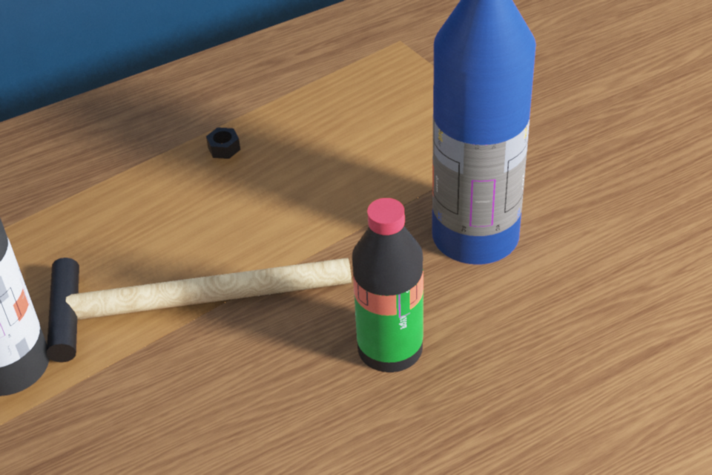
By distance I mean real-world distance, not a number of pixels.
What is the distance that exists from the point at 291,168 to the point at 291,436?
0.35 m

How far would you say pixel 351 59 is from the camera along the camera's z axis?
1372 mm

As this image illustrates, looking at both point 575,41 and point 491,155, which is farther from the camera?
point 575,41

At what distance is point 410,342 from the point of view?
3.344ft

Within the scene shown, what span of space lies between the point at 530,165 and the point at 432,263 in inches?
7.05

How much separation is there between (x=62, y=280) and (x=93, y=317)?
0.158 feet

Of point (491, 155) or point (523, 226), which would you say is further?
point (523, 226)

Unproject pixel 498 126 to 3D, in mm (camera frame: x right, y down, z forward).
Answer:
(125, -97, 1006)

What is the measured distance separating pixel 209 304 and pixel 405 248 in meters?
0.25

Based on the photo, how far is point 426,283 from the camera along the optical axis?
3.656 feet

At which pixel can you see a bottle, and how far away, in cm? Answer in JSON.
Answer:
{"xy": [388, 290], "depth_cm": 96.1}

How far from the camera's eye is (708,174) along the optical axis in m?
1.21

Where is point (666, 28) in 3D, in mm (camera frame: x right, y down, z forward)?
(375, -253, 1389)

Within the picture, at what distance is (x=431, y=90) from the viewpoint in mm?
1323

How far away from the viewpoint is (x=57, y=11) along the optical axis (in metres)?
1.58

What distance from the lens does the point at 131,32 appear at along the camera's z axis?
166.2cm

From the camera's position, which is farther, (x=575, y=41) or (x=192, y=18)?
(x=192, y=18)

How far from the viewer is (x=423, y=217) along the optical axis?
3.868 ft

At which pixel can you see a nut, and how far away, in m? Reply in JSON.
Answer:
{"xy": [219, 144], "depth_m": 1.246}
